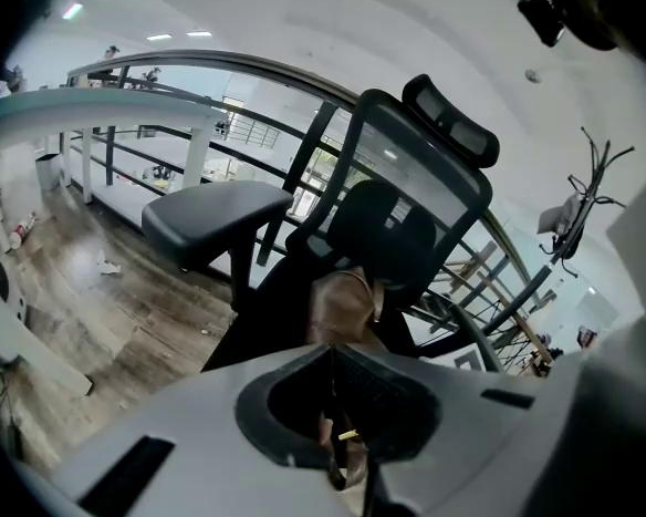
measured distance the point at (381,226) to the point at (394,194) (centimetres) = 9.7
depth reading for the point at (226,146) (centimetres) = 59.9
depth at the point at (368,279) (centimetres) = 49.1
the point at (394,194) distance from lens (centimetres) = 41.9
estimated depth of the point at (354,227) (centimetres) = 44.8
more remote of the point at (347,161) and the point at (298,130) = point at (298,130)
distance camera to the point at (381,226) (centimetres) = 44.5
